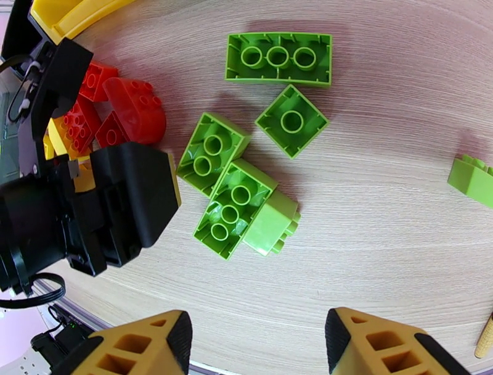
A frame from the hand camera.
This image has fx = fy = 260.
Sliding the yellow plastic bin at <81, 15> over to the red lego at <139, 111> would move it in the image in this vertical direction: down.
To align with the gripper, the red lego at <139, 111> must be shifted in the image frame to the right.
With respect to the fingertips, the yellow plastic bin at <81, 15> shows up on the left side of the frame.
